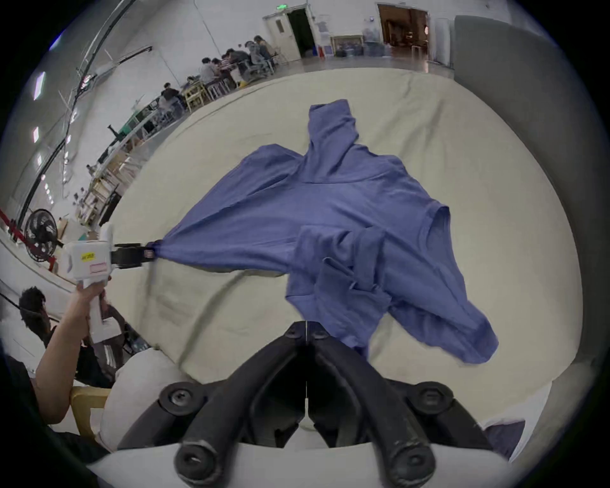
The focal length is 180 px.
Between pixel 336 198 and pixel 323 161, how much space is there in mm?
97

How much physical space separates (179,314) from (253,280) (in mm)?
166

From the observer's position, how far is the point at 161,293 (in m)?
0.289

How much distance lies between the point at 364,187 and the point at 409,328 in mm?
218

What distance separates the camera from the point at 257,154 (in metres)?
0.386

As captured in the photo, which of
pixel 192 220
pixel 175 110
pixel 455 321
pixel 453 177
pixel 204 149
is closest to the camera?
pixel 455 321

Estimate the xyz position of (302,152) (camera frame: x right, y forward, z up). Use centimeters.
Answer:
(-0.6, 36.1, 19.8)

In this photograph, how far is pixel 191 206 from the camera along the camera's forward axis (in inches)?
15.04

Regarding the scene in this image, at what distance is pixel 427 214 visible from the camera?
0.729 ft

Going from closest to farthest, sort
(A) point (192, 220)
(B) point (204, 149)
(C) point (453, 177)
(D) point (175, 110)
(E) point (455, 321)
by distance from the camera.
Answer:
(E) point (455, 321) → (C) point (453, 177) → (A) point (192, 220) → (B) point (204, 149) → (D) point (175, 110)

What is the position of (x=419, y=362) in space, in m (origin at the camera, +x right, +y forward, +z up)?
(0.135, 0.155, -0.141)

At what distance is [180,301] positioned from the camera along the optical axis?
0.269m

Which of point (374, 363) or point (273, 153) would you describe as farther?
point (273, 153)

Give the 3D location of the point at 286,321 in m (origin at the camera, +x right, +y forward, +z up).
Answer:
(-0.024, 0.216, -0.098)

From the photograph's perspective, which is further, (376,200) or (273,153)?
(273,153)

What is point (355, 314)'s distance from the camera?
0.202 metres

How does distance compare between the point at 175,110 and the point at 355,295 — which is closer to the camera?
the point at 355,295

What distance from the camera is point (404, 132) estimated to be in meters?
0.328

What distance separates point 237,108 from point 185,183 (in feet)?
1.731

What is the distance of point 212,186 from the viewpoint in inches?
15.47

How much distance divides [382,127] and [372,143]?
8.2 centimetres

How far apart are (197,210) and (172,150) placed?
0.658 meters

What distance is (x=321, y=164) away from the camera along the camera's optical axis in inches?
12.52
